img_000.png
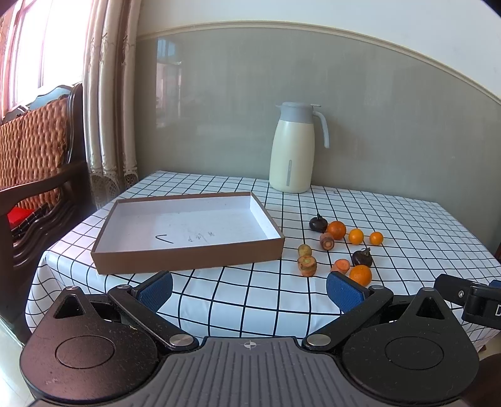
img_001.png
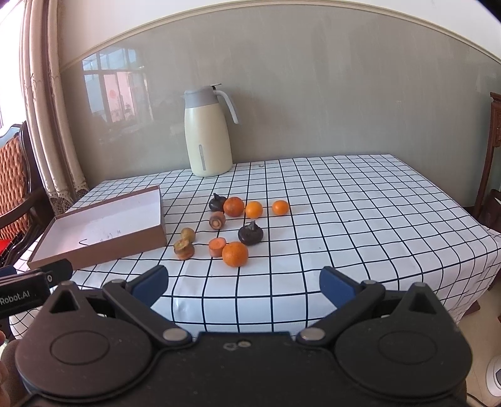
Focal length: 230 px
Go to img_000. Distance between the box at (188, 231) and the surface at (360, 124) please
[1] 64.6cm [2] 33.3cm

1

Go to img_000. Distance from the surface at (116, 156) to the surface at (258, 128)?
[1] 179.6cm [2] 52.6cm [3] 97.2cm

2

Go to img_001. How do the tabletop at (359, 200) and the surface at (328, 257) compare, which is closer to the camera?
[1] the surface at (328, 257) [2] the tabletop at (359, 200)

1

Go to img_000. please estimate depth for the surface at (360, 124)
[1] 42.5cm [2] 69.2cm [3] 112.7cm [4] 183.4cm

2

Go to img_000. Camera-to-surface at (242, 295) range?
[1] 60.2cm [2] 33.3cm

2

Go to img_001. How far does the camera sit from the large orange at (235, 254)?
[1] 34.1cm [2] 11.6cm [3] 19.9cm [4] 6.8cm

1

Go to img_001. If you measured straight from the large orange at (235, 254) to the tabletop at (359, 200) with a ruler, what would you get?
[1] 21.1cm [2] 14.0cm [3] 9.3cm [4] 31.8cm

4

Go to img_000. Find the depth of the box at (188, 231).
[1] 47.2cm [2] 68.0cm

1

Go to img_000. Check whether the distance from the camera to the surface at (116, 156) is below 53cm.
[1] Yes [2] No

2

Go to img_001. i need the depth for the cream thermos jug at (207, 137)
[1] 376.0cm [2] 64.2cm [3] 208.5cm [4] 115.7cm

2

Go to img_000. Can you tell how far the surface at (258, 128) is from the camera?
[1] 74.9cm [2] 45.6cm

1

